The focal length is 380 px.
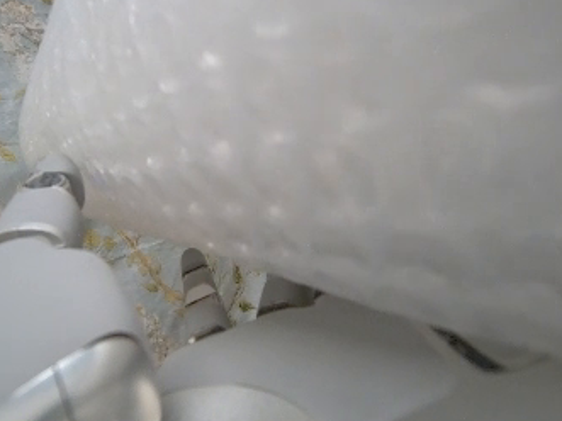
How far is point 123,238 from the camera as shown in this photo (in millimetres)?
517

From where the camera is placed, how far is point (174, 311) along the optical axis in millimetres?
547

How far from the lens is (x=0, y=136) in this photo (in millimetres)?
414

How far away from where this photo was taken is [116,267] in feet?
1.64

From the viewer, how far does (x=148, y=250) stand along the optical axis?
0.54 m

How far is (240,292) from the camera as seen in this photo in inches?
26.09

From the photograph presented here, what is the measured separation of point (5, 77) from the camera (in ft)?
1.46
